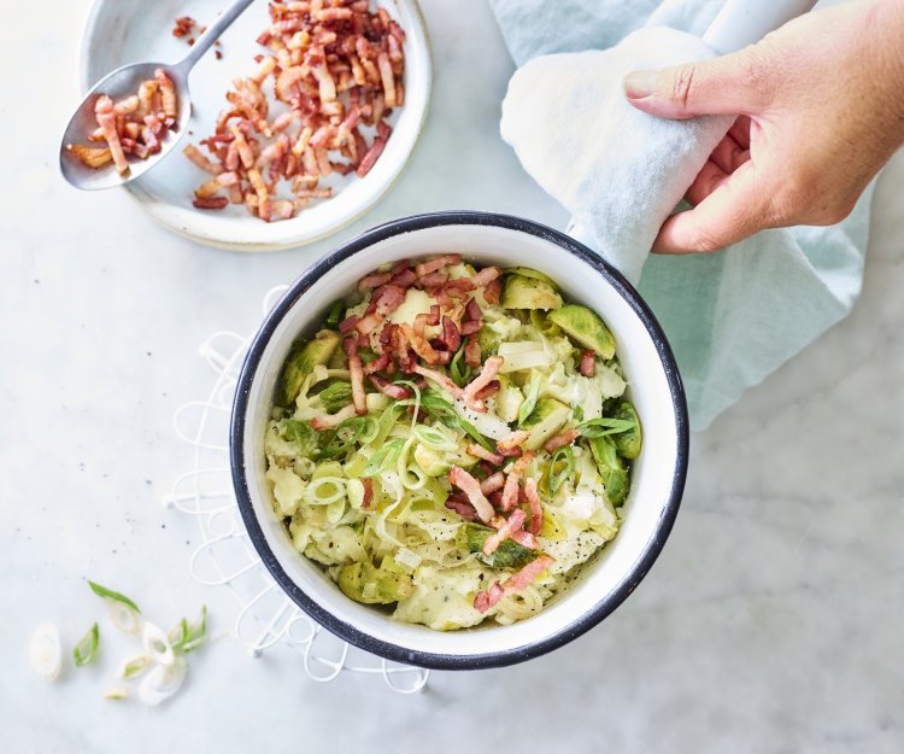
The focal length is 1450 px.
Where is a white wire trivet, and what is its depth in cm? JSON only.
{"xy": [235, 543], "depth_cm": 65.6}
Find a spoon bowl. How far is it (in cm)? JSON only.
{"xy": [88, 124], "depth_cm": 63.6}
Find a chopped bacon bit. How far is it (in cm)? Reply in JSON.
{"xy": [356, 375], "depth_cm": 57.2}
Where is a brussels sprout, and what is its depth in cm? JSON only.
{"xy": [304, 364], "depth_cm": 57.1}
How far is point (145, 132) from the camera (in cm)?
63.7
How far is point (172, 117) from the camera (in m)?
0.637
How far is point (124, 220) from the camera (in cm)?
65.6
